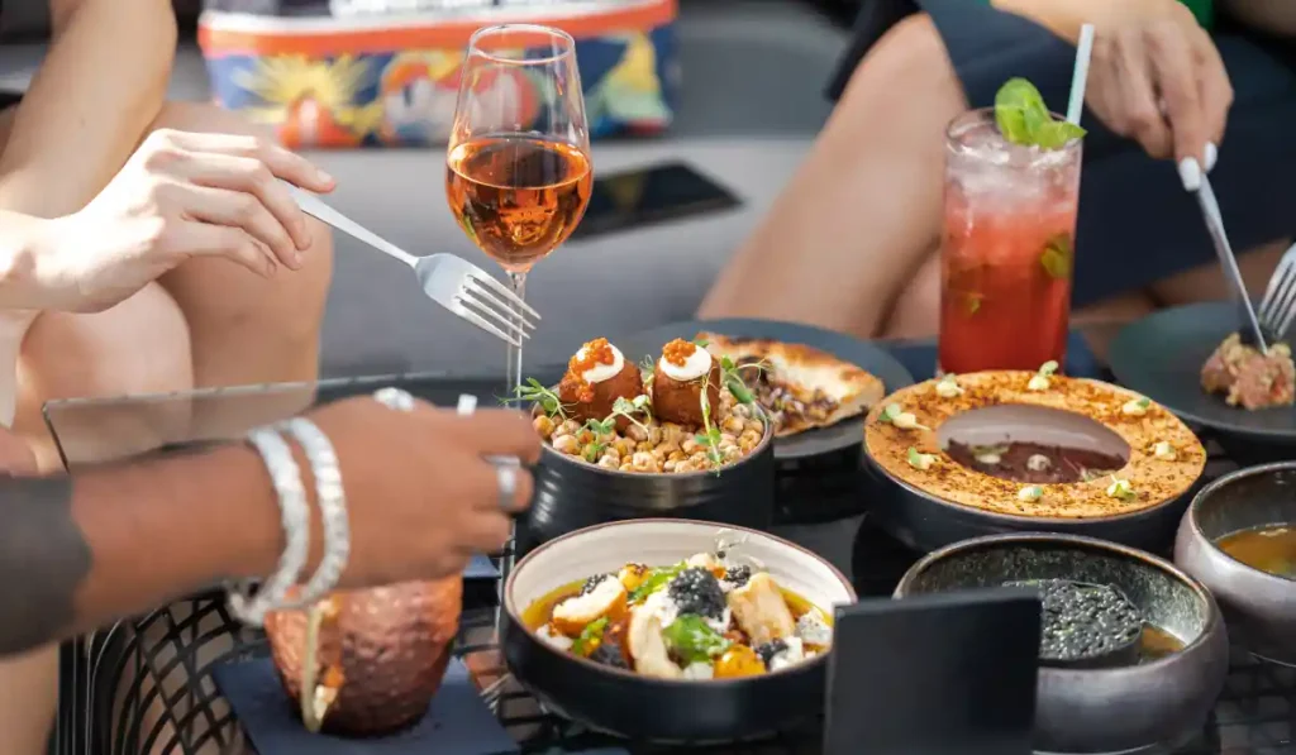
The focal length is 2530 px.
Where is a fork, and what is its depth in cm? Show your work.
Location: (442, 278)
Opposite edges: (286, 185), (533, 328)
Size in the image = sqrt((533 - 286)^2 + (328 - 185)^2) = 285 px
Actual size ≈ 15.9 cm
Depth = focal length * actual size / size in the image = 2530 * 15.9 / 285 = 141.1 cm
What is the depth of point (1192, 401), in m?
1.534
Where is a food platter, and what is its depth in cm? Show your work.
Location: (660, 693)
Opposite edges: (501, 621), (825, 654)
Size in the image = sqrt((825 - 501)^2 + (654 - 621)^2) = 326 px
Actual size ≈ 15.4 cm
Depth = focal length * actual size / size in the image = 2530 * 15.4 / 326 = 119.5 cm
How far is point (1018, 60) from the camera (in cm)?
201.4
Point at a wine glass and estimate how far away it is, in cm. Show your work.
Location: (519, 151)
Opposite edges: (514, 391), (522, 23)
Size in the image = sqrt((522 - 514)^2 + (391 - 23)^2) = 368 px
Actual size ≈ 20.6 cm
Depth = focal length * actual size / size in the image = 2530 * 20.6 / 368 = 141.6 cm
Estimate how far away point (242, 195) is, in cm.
141.0
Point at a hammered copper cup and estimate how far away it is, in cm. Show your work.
Location: (370, 654)
Opposite edges: (284, 688), (457, 617)
Size in the image = sqrt((457 - 284)^2 + (688 - 617)^2) = 187 px
Actual size ≈ 8.7 cm
Depth = focal length * actual size / size in the image = 2530 * 8.7 / 187 = 117.7 cm
